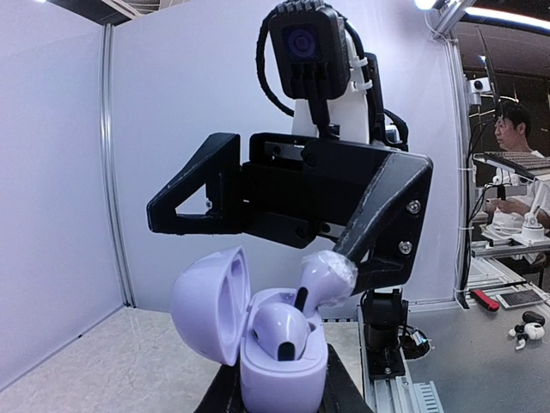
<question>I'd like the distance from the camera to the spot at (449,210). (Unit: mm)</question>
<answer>Maybe 705mm.</answer>
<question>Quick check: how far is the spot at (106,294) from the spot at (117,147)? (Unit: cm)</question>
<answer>46.6cm</answer>
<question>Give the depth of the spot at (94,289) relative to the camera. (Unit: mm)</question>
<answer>It's about 774mm away.</answer>
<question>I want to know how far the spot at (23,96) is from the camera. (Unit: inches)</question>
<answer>Roughly 20.9in from the viewpoint.</answer>
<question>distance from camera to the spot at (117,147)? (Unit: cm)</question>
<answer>I'd say 85.7cm.</answer>
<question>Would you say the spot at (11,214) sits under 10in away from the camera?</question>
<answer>no</answer>
